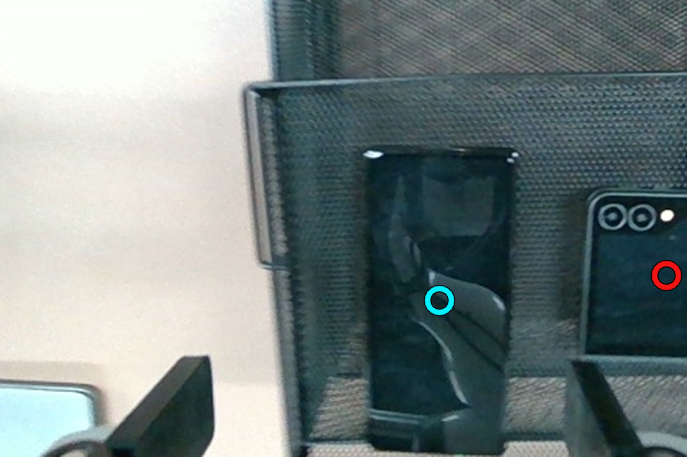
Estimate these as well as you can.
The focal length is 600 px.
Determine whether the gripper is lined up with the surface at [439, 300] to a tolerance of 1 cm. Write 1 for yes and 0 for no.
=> 0
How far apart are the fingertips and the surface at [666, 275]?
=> 16.5 cm.
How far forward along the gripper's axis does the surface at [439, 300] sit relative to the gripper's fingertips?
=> 12.2 cm.
